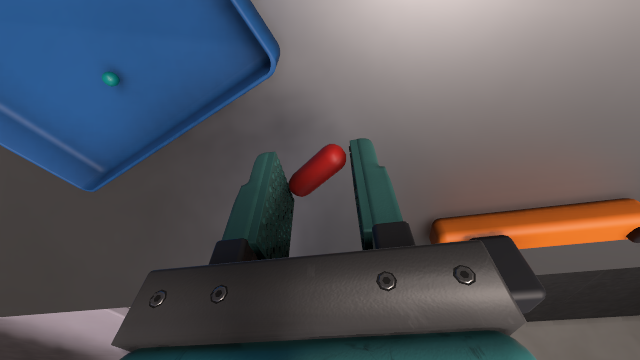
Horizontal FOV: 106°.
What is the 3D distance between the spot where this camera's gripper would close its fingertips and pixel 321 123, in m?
0.090

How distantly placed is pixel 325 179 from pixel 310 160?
0.46 inches

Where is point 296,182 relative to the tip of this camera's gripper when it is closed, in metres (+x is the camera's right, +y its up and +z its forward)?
(-0.011, -0.005, -0.011)

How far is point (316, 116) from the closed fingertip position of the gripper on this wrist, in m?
0.089

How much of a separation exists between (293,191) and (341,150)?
0.032m

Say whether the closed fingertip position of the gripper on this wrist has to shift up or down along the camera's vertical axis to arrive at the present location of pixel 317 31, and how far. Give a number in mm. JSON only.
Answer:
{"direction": "up", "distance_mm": 95}

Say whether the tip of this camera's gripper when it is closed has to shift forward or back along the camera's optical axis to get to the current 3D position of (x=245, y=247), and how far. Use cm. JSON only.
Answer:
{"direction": "back", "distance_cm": 5.0}

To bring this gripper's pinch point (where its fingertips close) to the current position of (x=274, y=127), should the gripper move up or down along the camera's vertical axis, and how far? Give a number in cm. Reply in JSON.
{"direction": "up", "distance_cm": 4.2}

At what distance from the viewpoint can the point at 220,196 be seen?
27.3 centimetres

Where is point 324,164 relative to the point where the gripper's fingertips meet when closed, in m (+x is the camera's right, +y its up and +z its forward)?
(0.003, 0.004, -0.020)

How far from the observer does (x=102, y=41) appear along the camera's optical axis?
6.41 inches

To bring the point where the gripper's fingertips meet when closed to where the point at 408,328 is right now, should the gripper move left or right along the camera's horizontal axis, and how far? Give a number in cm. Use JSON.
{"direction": "right", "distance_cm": 1.9}

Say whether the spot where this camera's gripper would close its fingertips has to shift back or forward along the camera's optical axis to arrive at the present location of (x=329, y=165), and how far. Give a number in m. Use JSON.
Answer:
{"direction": "back", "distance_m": 0.021}

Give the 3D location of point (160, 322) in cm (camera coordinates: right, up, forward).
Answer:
(-4.0, -3.6, 6.2)

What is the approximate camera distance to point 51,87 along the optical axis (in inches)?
7.24

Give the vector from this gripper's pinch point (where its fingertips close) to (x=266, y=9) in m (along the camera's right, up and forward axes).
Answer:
(-0.033, 0.103, 0.022)

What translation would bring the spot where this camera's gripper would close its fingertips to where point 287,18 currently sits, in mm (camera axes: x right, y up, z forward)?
(-20, 100, 26)

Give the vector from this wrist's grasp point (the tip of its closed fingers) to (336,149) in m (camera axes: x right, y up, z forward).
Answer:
(0.008, 0.010, -0.021)

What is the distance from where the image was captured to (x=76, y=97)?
0.189m

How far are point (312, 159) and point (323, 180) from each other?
11mm
